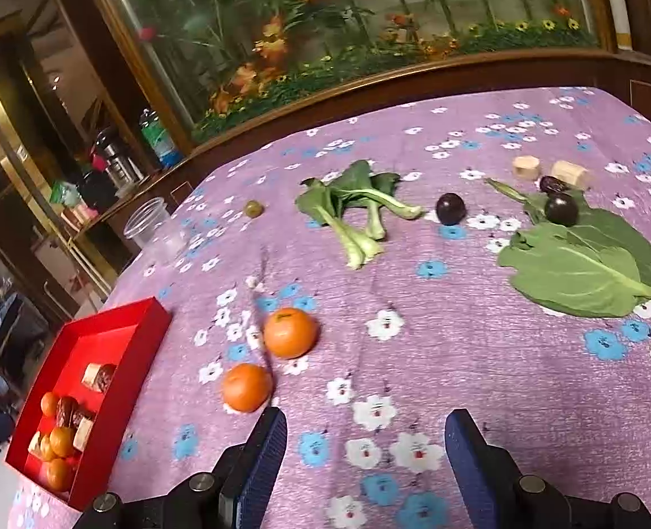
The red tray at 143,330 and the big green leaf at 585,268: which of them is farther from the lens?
the red tray
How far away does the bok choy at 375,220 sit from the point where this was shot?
0.32 m
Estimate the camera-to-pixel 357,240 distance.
0.30 m
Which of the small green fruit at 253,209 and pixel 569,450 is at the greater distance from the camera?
the small green fruit at 253,209
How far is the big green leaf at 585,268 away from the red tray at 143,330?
0.39 m
